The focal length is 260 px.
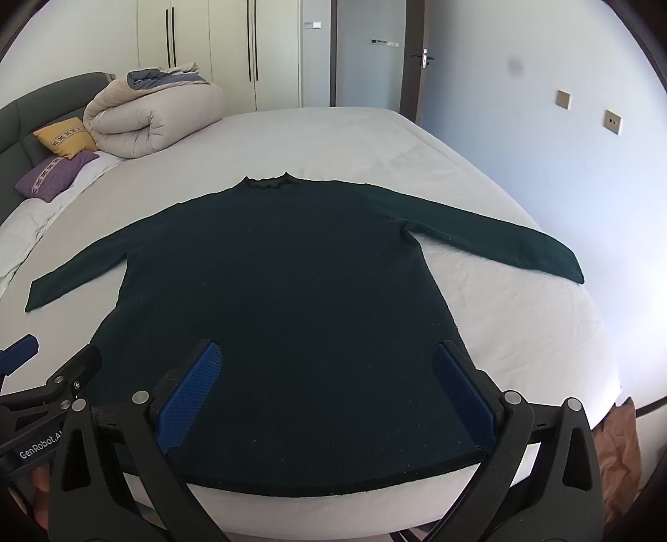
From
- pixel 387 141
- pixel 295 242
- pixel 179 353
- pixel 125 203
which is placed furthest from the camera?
pixel 387 141

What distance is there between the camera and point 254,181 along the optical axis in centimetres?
72.7

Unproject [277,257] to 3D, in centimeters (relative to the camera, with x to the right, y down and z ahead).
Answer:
(-9.2, -2.8, 48.2)

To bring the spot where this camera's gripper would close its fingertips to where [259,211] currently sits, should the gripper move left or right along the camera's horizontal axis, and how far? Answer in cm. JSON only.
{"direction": "left", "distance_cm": 16.1}

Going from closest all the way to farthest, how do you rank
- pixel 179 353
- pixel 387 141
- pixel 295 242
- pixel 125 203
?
pixel 179 353, pixel 295 242, pixel 125 203, pixel 387 141

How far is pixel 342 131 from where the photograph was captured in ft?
4.001

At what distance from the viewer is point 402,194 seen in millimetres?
654

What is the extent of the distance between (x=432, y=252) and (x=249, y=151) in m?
0.918

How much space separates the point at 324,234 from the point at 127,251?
1.601 feet

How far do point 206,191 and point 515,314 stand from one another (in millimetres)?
878

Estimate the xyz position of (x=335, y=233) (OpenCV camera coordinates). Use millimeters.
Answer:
(20, -80, 529)

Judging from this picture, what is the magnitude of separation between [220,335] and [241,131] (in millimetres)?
1477

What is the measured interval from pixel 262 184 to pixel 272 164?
22.3 cm

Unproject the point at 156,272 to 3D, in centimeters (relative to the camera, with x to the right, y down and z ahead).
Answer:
(-33.8, 0.1, 43.4)

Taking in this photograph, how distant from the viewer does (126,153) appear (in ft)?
3.827

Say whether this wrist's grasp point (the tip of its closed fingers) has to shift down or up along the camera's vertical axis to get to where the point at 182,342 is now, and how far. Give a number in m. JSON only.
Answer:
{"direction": "down", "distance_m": 0.067}

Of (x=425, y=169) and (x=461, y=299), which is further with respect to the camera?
(x=425, y=169)

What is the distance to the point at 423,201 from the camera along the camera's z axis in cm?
63.0

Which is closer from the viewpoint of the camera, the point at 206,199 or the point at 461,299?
the point at 461,299

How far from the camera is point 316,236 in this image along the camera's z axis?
1.727ft

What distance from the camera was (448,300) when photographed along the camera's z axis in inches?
15.92

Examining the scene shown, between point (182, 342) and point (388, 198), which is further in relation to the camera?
point (388, 198)

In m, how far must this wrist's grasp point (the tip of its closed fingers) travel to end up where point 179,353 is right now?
0.294

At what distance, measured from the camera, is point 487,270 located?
1.495 feet

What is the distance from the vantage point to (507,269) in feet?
1.497

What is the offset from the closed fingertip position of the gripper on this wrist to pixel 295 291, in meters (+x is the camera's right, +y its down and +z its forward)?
(-0.050, -0.006, 0.294)

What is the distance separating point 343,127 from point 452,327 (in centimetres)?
130.0
